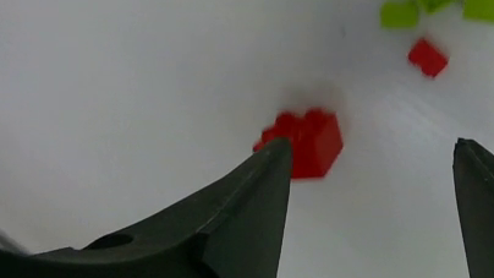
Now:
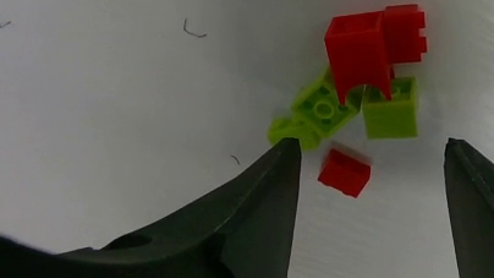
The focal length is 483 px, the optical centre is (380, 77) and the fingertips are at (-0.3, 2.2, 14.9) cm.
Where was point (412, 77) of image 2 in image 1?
out of view
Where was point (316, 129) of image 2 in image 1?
[422, 7]
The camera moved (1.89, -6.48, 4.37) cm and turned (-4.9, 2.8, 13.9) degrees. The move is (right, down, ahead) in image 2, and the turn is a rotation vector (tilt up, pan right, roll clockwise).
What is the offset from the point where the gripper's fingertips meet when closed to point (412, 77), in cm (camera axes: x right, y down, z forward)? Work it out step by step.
Same point in image 1: out of view, so can't triangulate
Depth by eye ~ 15.3 cm
Right of the camera = (x - centre x) * depth / focal length = (412 - 380) * 15.3 / 483 = 1.0 cm
Down from the camera = (y - centre y) * depth / focal length = (77 - 77) * 15.3 / 483 = 0.0 cm
Offset = (right, down, depth) - fingertips = (1.0, 0.0, 15.3) - (-0.3, 2.2, 14.9) = (1.3, -2.2, 0.4) cm
Between the fingers? no
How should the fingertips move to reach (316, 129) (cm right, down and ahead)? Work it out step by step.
Same point in image 1: (422, 7)
Lens distortion: small
Without the rotation = (422, 7) rotated by (4.9, -2.8, -13.9) degrees = (376, -41)
Parallax in y = -41 - 129 = -170 px
Pixels from centre = -41 - 77 = -118 px
Depth = (focal length * move down - pixels from centre * move ahead) / parallax = (483 * (-6.48) - (-118) * 4.37) / (-170) = (-3129.84 - (-515.66)) / (-170) = -2614.18 / (-170) = 15.4 cm
Right of the camera = (x - centre x) * depth / focal length = (316 - 380) * 15.4 / 483 = -2.0 cm
Down from the camera = (y - centre y) * depth / focal length = (129 - 77) * 15.4 / 483 = 1.7 cm
Offset = (right, down, depth) - fingertips = (-2.0, 1.7, 15.4) - (-0.3, 2.2, 14.9) = (-1.7, -0.5, 0.5) cm
Between the fingers? maybe
